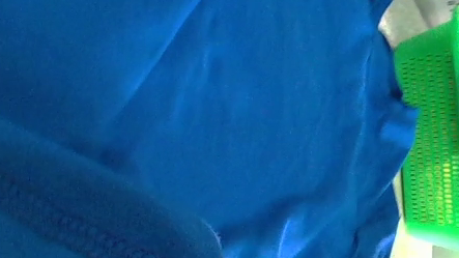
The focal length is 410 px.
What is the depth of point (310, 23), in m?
0.394
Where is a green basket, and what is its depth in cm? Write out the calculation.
Pixel: (449, 171)
Opposite edges: (441, 26), (454, 248)
Span in pixels = sqrt((454 - 441)^2 + (248 - 26)^2) = 222 px
Physical span: about 31.7 cm
Distance = focal length * physical span / span in pixels = 410 * 31.7 / 222 = 58.5 cm
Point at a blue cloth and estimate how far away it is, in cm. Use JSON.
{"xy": [132, 79], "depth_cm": 22.7}
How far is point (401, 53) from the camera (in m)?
0.618
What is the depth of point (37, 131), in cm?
19.0
